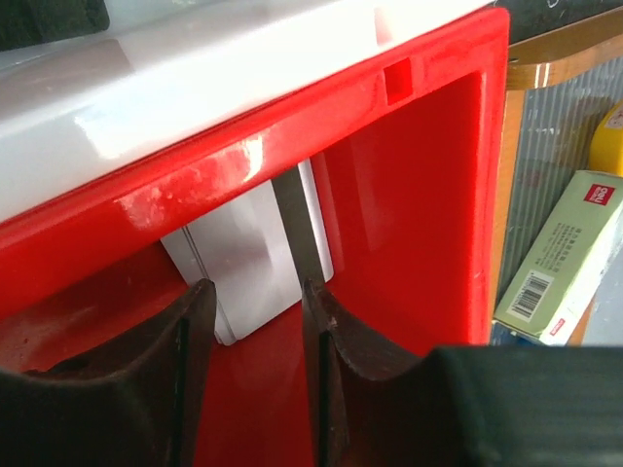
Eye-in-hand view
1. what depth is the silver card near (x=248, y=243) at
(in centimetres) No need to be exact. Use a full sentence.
From the viewpoint of this photo, the silver card near (x=248, y=243) is 16 cm away.
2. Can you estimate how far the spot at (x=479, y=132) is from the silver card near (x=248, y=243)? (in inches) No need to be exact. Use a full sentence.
The real-world distance between the silver card near (x=248, y=243) and the spot at (x=479, y=132) is approximately 4 in.
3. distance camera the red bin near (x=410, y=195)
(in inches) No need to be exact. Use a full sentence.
The camera is separated from the red bin near (x=410, y=195) by 5 in.
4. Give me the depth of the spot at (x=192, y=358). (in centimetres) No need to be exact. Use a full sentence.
The spot at (x=192, y=358) appears at a camera distance of 9 cm.
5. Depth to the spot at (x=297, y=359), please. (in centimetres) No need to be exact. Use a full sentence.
The spot at (x=297, y=359) is at a depth of 17 cm.
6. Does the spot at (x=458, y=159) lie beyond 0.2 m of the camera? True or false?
false
